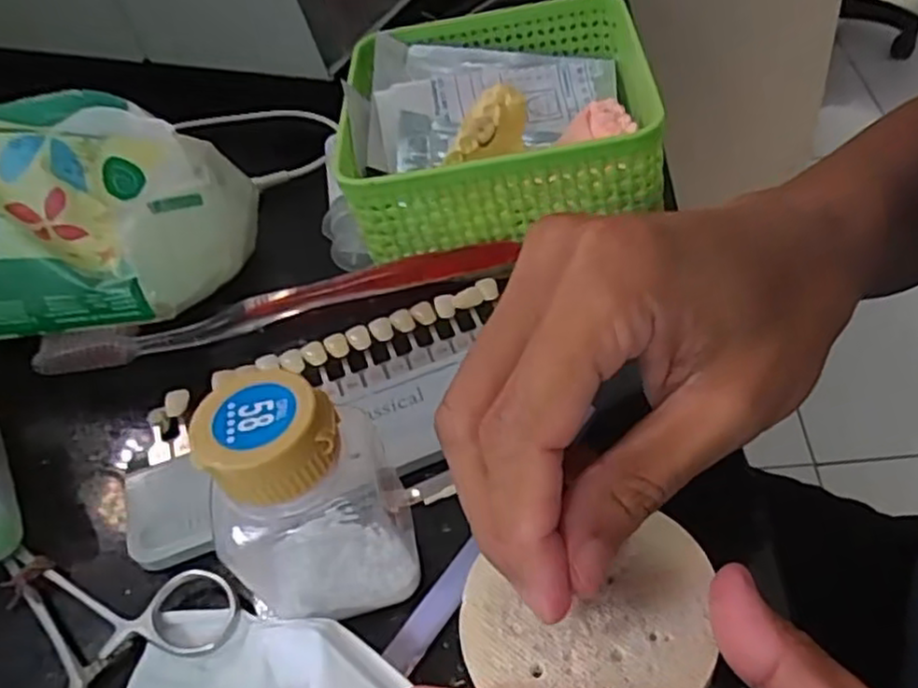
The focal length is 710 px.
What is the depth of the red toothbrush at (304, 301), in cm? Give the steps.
Opposite edges: (33, 362), (517, 258)
True span across the line of sight ~ 19.6 cm
Span in the image = sqrt((517 - 33)**2 + (362 - 258)**2) = 495 px
Depth = focal length * true span / span in the image = 710 * 19.6 / 495 = 28.1 cm
